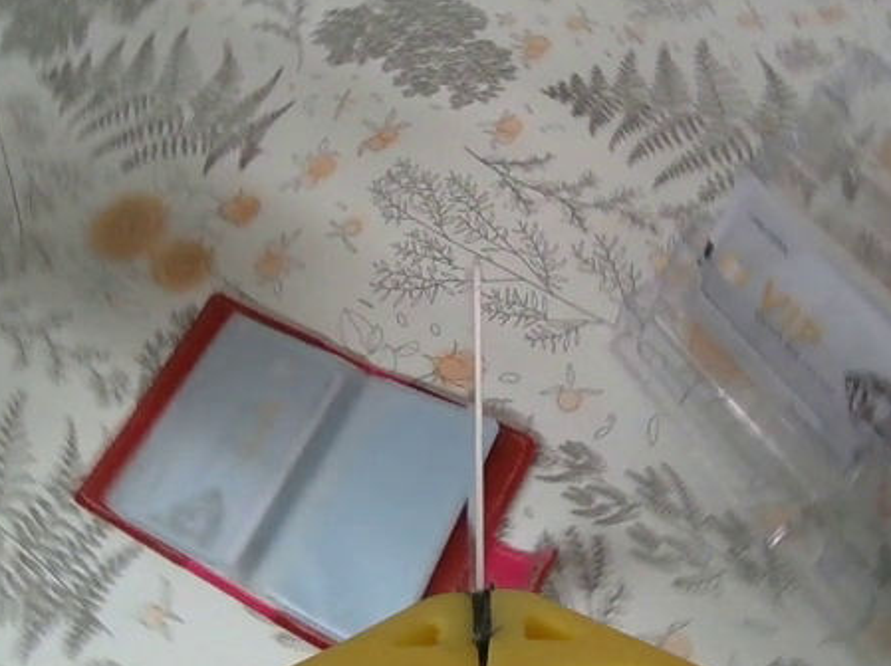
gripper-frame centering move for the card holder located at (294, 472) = left: 7 cm, down: 10 cm
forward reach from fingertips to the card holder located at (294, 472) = 18 cm
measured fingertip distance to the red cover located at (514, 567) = 19 cm
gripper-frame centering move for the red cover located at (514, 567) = right: 2 cm, down: 12 cm
